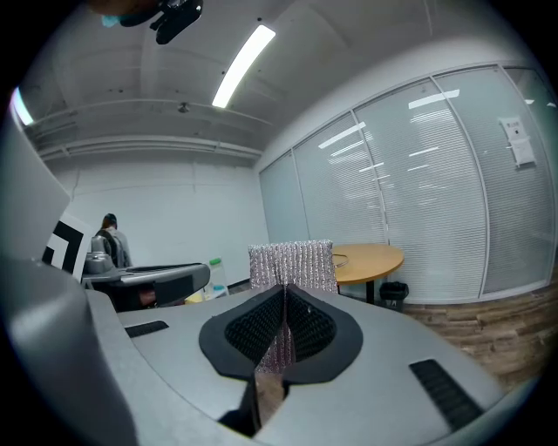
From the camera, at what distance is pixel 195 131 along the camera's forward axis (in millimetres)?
2088

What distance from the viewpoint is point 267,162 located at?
8.638 feet

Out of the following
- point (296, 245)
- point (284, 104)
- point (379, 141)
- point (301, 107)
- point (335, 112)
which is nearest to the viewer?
point (296, 245)

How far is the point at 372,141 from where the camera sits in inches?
47.18

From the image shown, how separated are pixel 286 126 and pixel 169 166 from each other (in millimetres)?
2353

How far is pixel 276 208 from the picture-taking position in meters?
2.534

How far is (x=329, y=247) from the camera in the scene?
13.0cm

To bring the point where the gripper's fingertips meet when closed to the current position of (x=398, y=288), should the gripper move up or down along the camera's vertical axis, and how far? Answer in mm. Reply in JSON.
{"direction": "down", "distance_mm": 660}

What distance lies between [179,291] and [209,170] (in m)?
2.975

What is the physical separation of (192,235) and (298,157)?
229.0 centimetres

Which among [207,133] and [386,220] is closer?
[386,220]

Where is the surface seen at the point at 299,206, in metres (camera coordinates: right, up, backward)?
(0.241, 0.256, -2.113)

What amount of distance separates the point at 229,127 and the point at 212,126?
423mm

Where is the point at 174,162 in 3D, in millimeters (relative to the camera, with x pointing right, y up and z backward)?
(-2141, 1159, -2003)

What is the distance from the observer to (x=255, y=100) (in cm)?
208.3

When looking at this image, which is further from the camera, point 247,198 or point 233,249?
point 247,198

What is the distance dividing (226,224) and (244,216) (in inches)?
16.71

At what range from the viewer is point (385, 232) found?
3.985 ft

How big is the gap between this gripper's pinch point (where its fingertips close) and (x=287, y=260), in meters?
0.027

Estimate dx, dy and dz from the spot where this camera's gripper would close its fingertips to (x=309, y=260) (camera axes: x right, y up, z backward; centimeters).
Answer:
(3.2, 1.5, -2.0)

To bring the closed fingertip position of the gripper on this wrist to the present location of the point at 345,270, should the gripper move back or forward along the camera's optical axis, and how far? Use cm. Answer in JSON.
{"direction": "forward", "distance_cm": 69.1}

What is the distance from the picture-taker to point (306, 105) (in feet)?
5.748

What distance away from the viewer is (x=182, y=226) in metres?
1.994

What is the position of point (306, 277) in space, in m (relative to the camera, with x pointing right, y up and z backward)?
(0.021, -0.054, -0.120)

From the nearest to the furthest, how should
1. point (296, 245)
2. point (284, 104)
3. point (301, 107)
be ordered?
point (296, 245) → point (301, 107) → point (284, 104)

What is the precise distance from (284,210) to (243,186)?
1.178 metres
